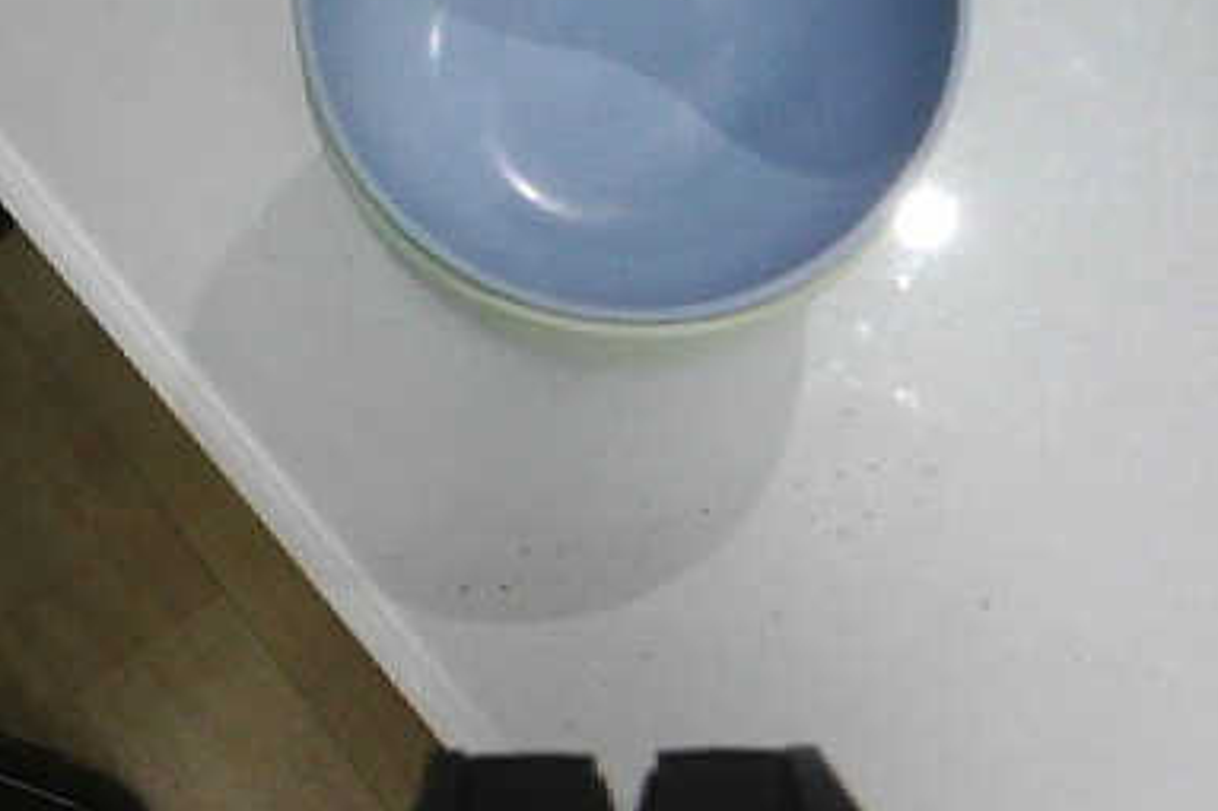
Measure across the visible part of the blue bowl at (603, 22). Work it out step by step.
Real span ≈ 13.2 cm
Edges: (297, 22), (958, 22)
Span in pixels = 958 − 297 = 661 px
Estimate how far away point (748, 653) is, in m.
0.343
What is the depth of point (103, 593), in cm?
114.0
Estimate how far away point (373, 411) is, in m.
0.357
